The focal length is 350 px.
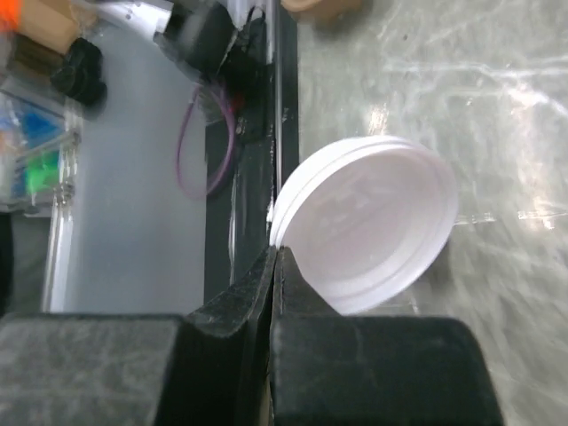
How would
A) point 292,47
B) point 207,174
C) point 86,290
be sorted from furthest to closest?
point 86,290, point 207,174, point 292,47

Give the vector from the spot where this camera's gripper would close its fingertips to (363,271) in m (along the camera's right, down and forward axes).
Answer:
(0.041, 0.011, 0.021)

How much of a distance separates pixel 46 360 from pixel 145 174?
0.639 m

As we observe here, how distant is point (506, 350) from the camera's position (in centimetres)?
30.9

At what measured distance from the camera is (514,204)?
0.326 meters

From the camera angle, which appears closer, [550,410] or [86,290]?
[550,410]

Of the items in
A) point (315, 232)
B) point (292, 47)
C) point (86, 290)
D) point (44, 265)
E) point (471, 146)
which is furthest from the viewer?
point (44, 265)

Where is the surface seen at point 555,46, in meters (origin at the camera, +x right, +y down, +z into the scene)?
(0.254, -0.158, 0.332)

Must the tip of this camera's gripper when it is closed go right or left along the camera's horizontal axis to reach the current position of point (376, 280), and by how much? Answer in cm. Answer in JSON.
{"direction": "right", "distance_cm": 4.8}

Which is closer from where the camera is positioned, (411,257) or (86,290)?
(411,257)

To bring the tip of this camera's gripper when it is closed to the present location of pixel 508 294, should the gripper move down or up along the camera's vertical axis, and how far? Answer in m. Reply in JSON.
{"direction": "down", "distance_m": 0.057}

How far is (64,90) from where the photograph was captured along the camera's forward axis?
67.5cm

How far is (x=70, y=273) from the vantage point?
698mm

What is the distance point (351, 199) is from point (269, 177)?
337mm

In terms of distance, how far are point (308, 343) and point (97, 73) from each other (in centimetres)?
89.1

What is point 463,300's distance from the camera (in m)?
0.334

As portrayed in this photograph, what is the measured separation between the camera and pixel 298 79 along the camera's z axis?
0.486 metres

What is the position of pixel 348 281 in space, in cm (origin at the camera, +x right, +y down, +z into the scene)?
(2.8, 3.4, 16.9)

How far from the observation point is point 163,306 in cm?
53.8

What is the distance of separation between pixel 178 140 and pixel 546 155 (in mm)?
508

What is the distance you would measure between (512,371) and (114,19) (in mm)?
563

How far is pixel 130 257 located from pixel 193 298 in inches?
6.82

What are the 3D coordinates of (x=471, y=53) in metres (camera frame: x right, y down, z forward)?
(0.194, -0.169, 0.370)

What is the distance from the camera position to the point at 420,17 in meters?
0.409

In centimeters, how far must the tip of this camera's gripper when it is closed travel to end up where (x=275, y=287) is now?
5.1

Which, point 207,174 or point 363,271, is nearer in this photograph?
point 363,271

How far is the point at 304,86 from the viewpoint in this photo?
0.478m
